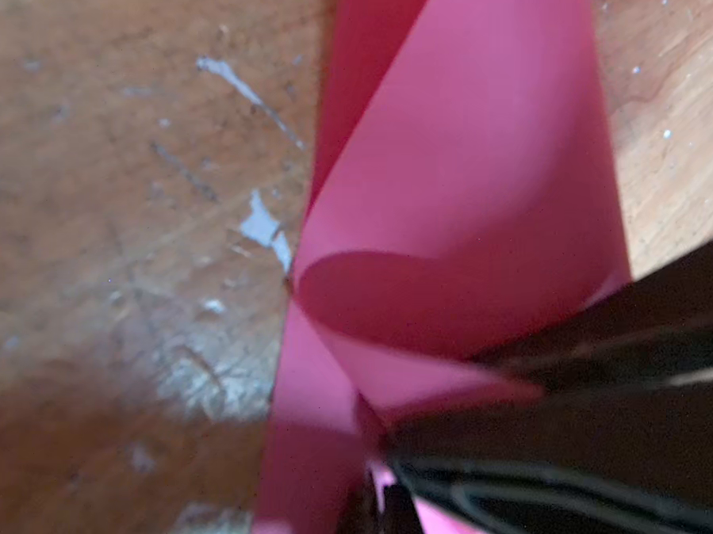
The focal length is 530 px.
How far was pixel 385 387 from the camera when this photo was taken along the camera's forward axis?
0.095 m

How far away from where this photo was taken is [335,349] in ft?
0.294

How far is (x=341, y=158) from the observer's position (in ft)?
0.278

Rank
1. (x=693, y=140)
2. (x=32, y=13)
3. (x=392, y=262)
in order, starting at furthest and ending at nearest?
(x=693, y=140) > (x=392, y=262) > (x=32, y=13)

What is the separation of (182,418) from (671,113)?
16.1 cm

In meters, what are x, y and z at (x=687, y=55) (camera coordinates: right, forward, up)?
(0.105, 0.162, 0.063)

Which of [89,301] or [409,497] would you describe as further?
[409,497]

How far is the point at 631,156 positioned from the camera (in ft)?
0.483

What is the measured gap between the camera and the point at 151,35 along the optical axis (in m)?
0.065

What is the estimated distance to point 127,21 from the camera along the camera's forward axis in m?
0.063

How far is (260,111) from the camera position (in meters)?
0.075

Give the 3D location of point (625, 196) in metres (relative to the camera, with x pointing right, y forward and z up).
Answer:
(0.076, 0.148, 0.019)

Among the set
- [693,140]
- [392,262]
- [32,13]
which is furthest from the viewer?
[693,140]

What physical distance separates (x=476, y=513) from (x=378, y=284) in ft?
0.130

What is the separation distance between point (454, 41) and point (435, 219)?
0.030 metres

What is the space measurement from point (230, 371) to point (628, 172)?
0.405ft

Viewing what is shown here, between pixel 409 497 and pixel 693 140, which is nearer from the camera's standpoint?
pixel 409 497

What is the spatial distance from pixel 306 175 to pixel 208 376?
0.031 meters

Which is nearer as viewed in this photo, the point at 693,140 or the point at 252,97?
the point at 252,97

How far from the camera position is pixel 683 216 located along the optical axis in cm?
17.5

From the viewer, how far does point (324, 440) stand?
0.091 m

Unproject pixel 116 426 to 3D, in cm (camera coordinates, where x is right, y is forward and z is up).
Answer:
(-3.0, 7.0, -1.9)
